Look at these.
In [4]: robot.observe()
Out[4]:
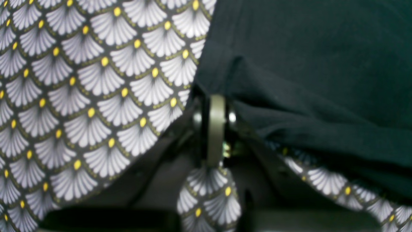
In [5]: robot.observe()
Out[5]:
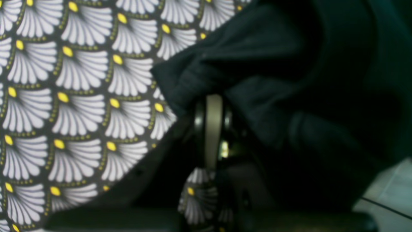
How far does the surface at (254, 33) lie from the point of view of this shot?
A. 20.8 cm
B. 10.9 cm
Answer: B
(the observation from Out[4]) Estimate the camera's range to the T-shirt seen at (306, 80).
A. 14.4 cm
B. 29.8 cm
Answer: A
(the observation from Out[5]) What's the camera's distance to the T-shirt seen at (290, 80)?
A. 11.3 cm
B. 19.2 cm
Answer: A
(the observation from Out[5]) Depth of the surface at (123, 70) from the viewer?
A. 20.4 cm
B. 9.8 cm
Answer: B
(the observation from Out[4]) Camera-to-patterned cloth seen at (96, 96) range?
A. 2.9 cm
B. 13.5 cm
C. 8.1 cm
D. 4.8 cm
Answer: B
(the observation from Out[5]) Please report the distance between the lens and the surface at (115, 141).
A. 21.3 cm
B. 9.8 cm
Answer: B
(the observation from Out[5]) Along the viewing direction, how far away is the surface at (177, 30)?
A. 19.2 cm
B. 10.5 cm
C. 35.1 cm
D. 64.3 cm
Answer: B
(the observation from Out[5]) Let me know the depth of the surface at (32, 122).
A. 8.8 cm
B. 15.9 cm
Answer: A
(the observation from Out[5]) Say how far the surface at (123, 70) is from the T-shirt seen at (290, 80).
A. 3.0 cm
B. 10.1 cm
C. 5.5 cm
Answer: B
